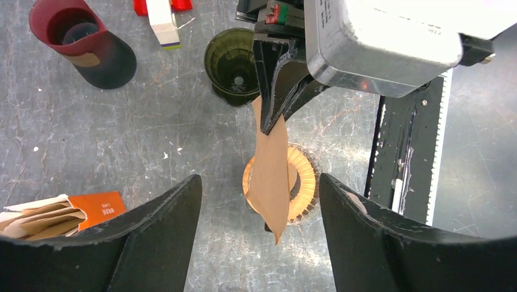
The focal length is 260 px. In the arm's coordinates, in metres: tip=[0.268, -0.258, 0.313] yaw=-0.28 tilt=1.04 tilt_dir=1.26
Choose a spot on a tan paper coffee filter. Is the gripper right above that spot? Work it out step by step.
Tan paper coffee filter: at (268, 193)
Where the gripper would land: (251, 184)
Error right in the picture ≈ 0.012 m
Error up in the picture ≈ -0.009 m
Picture right, in the arm's axes = (cos(yaw), sin(yaw)) = (cos(-0.28), sin(-0.28)) = (0.961, -0.276)
Picture up, in the arm's axes = (-sin(yaw), cos(yaw)) = (0.276, 0.961)
Move = error right * picture right + error up * picture up = 0.012 * (0.961, -0.276) + (-0.009) * (0.276, 0.961) = (0.009, -0.012) m
New position = tip + move = (0.268, -0.258) + (0.009, -0.012) = (0.277, -0.270) m
Distance to move = sqrt(0.009^2 + (-0.012)^2) = 0.015 m
Lined up (within 0.02 m)? 0.015 < 0.02, so yes
